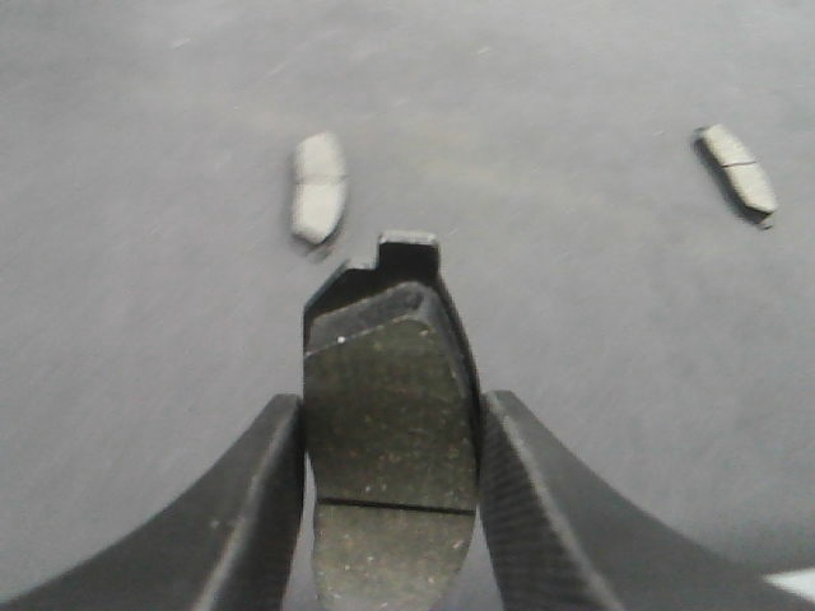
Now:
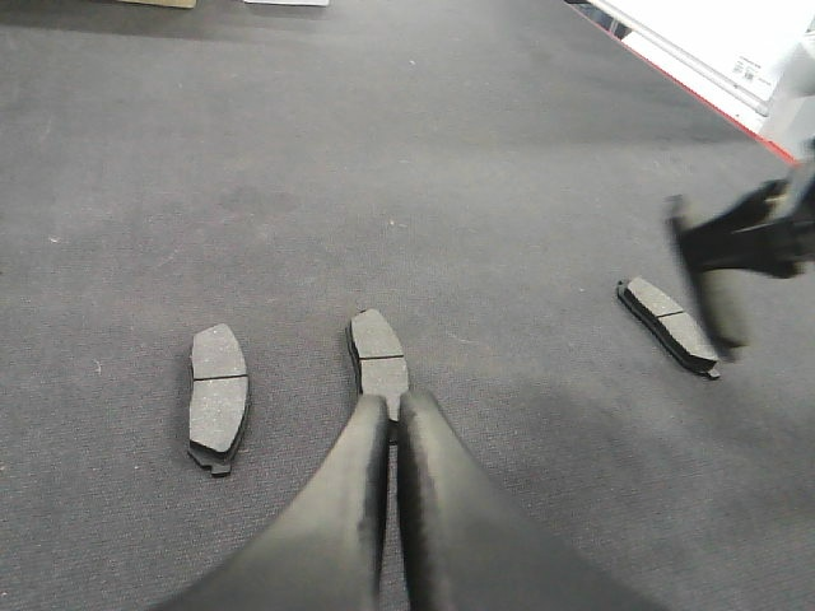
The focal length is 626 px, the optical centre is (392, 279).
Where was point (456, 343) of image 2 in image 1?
[528, 171]
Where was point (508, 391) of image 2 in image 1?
[568, 218]
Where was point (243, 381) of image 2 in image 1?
[341, 184]
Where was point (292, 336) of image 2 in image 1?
[382, 150]
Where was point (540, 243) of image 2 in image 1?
[627, 83]
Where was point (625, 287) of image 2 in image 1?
[704, 133]
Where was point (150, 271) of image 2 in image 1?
[262, 79]
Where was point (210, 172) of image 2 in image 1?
out of view
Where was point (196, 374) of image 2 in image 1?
[303, 175]
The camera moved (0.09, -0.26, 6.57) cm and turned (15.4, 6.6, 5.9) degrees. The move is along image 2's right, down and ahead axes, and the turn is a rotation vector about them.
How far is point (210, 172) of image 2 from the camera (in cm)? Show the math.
Match in image 1: out of view, so can't triangulate
Depth by eye ≈ 60.0 cm
